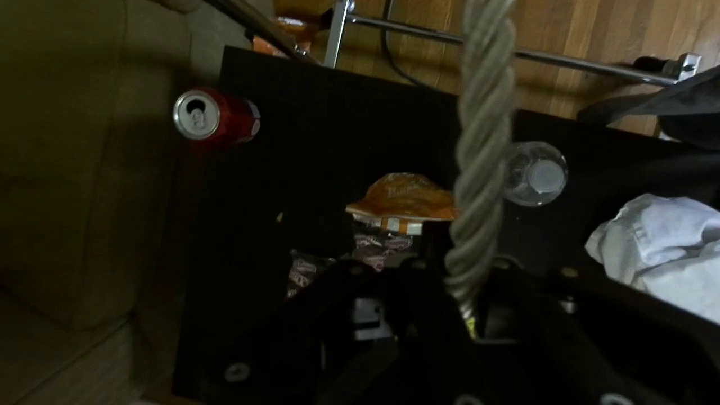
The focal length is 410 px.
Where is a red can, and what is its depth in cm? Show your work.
Pixel: (216, 118)
Edge pixels: (210, 143), (222, 94)
Apparent span = √((222 − 210)² + (143 − 94)²) = 50 px
True span ≈ 5.7 cm
Distance = focal length × true span ÷ apparent span = 410 × 5.7 ÷ 50 = 46.7 cm
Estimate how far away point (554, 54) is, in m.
0.83
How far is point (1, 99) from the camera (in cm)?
59.3
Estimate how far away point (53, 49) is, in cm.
57.2
